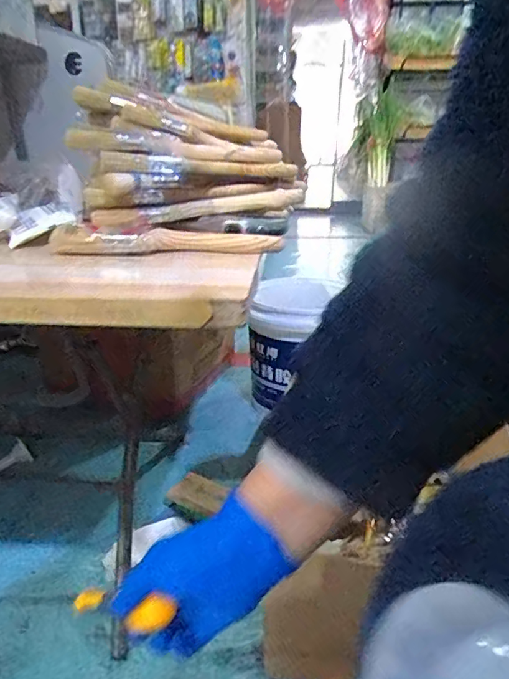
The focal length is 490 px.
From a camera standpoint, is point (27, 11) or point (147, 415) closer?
point (147, 415)

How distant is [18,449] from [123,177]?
0.68 metres

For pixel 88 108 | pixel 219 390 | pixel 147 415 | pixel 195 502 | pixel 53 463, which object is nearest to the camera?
pixel 88 108

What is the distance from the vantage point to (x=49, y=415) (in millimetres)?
903

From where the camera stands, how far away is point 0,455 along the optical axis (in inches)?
35.54

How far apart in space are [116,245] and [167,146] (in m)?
0.14

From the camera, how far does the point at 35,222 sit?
1.439 ft

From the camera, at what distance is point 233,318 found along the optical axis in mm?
288

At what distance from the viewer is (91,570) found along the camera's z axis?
688mm

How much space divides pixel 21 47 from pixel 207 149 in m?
0.95

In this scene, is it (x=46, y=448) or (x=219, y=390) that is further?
(x=219, y=390)

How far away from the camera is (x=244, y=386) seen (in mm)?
1172

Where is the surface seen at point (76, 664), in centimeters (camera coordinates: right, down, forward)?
(-20.4, 37.3, 56.3)

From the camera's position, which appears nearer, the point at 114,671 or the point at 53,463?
the point at 114,671

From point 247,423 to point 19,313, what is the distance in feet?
2.63

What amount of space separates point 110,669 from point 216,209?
52.1 centimetres

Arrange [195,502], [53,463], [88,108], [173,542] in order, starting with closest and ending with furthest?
[173,542] → [88,108] → [195,502] → [53,463]

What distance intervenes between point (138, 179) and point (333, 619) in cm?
49.3

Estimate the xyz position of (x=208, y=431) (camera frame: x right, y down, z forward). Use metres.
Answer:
(-0.097, 0.193, 1.031)

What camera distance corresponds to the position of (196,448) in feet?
3.19

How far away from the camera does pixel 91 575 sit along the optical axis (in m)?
0.68

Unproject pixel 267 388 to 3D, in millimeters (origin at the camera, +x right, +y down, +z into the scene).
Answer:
(27, 102, 1023)

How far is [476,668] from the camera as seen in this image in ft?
0.25
